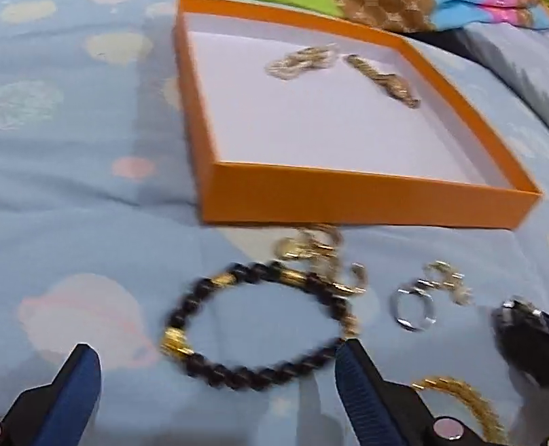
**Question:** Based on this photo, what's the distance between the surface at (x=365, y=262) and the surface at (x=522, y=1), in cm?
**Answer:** Between the surface at (x=365, y=262) and the surface at (x=522, y=1), the distance is 74.5 cm.

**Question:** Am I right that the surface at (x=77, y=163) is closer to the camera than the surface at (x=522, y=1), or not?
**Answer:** yes

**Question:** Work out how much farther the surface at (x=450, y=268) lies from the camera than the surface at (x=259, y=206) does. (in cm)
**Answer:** Measured from the camera, the surface at (x=450, y=268) sits behind the surface at (x=259, y=206) by 2.7 cm.

